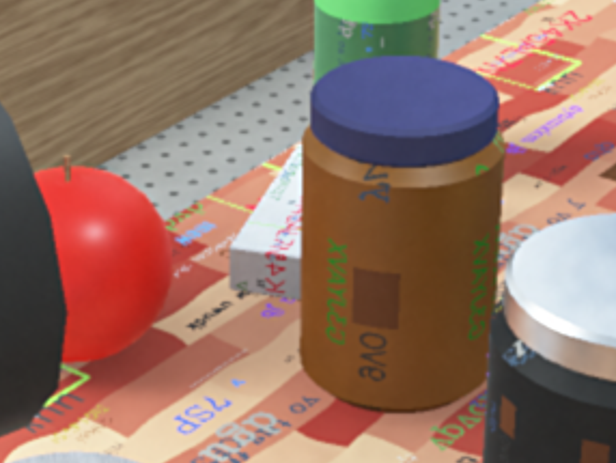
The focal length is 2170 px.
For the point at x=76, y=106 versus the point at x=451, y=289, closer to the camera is the point at x=451, y=289.
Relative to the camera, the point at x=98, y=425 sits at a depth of 79 centimeters.
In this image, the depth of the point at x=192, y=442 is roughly 78 centimeters.
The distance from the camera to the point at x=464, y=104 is 76 centimeters.
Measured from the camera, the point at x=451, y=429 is 79 centimeters away.
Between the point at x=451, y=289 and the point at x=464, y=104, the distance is 7 centimeters.
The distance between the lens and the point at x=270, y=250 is 87 centimeters.
